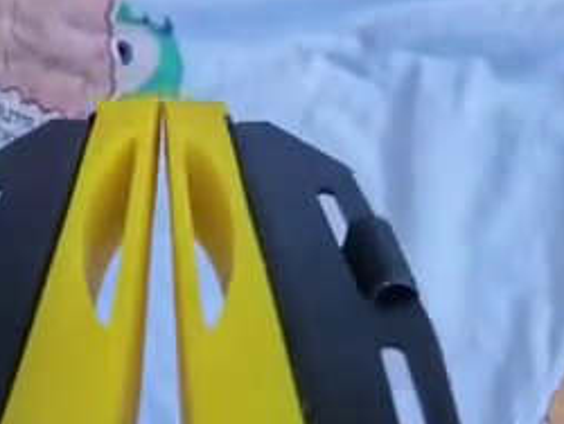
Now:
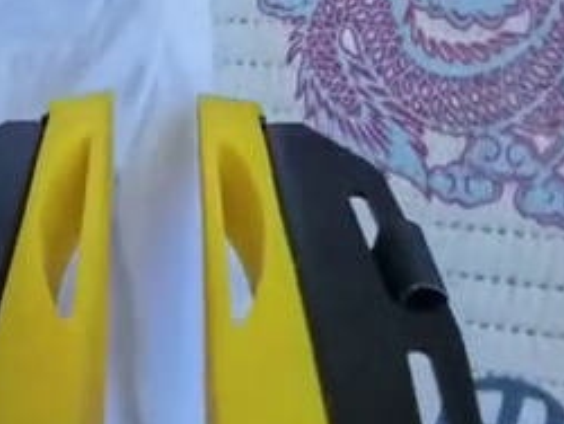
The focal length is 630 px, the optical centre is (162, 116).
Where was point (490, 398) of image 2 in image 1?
out of view
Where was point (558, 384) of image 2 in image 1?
out of view
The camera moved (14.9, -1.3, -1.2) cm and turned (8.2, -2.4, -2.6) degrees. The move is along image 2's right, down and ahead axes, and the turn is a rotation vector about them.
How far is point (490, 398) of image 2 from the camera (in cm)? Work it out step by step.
In image 1: out of view, so can't triangulate
Depth ≈ 16.3 cm
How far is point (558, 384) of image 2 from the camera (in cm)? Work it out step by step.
In image 1: out of view, so can't triangulate
Depth ≈ 15.5 cm
